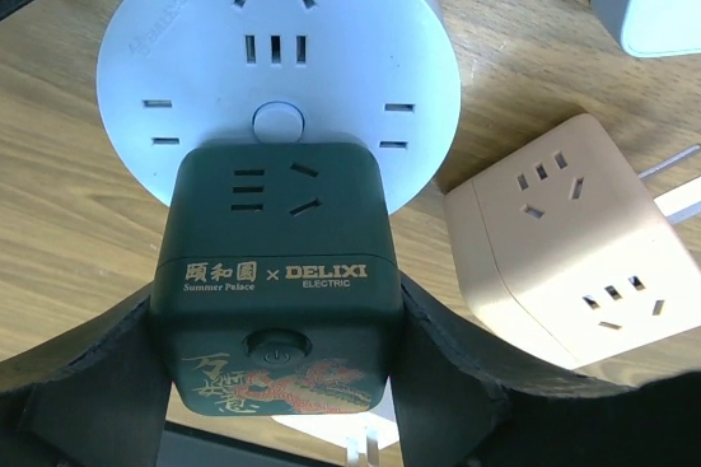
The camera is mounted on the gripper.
Operator: Suppose the picture is spun 180°: on which side of the beige cube adapter near 575,270 does the dark green cube adapter near 276,299 land, left or right?
Robot: right
Operator: Suppose someone at the camera is told the beige cube adapter near 575,270 is rightward of the dark green cube adapter near 276,299. Were they told the truth?
Robot: yes
Operator: After rotating the image 180 degrees, would the beige cube adapter near 575,270 be shown lower than the round white socket hub near 276,26?
Robot: no
